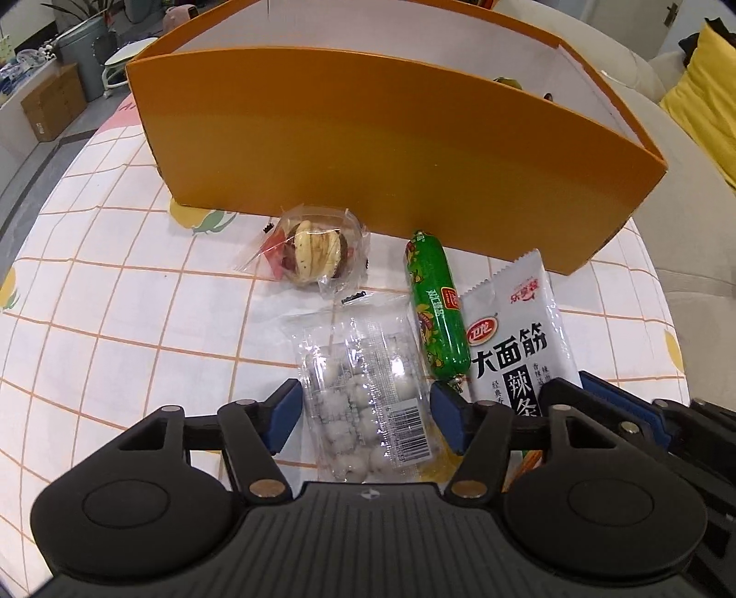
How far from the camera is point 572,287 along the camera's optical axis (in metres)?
0.215

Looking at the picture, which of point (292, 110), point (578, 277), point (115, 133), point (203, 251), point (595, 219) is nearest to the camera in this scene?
point (292, 110)

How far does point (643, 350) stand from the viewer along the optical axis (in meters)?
0.199

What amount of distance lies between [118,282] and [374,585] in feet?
0.718

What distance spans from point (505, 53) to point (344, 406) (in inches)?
13.24

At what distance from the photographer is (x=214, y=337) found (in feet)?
0.559

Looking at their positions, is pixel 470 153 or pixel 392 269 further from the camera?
pixel 392 269

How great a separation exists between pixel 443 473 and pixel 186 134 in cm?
21.7

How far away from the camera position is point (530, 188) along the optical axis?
0.158 metres

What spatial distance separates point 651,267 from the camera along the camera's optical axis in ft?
0.798

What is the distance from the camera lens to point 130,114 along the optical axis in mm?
259

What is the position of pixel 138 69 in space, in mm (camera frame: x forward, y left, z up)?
(110, 116, 119)

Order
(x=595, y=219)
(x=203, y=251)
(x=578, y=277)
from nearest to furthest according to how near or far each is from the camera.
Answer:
(x=595, y=219) < (x=203, y=251) < (x=578, y=277)

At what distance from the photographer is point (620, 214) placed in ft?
0.513

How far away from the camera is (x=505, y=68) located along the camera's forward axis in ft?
0.851

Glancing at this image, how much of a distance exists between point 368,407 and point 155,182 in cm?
22.6

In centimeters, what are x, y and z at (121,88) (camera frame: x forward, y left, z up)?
(95.5, 107.8, 95.1)

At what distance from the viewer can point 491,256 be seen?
215 millimetres

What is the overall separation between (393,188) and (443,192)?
27mm

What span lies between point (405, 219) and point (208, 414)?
0.498ft

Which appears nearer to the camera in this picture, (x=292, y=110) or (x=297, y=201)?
(x=292, y=110)

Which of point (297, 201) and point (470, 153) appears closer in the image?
point (470, 153)

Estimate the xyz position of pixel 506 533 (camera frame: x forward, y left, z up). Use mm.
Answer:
(47, -24, -39)
